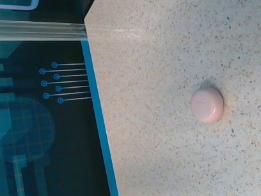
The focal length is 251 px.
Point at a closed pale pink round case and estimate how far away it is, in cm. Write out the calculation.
Pixel: (207, 104)
Edge pixels: (207, 86), (207, 123)
Span in pixels = 123 - 86 = 37 px
True span ≈ 4.9 cm
Distance from the camera = focal length * true span / span in pixels = 251 * 4.9 / 37 = 33.2 cm
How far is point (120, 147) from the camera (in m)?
0.613
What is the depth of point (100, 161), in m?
0.744
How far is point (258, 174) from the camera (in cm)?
29.8
